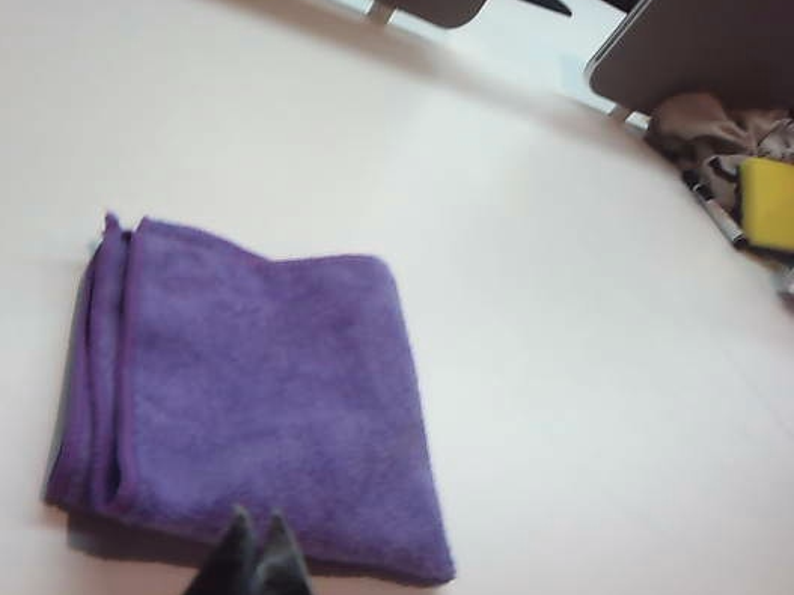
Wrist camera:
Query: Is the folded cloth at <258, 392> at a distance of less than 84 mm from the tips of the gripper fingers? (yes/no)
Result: no
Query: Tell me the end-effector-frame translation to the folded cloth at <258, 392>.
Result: left: 18 mm, down: 94 mm and forward: 146 mm
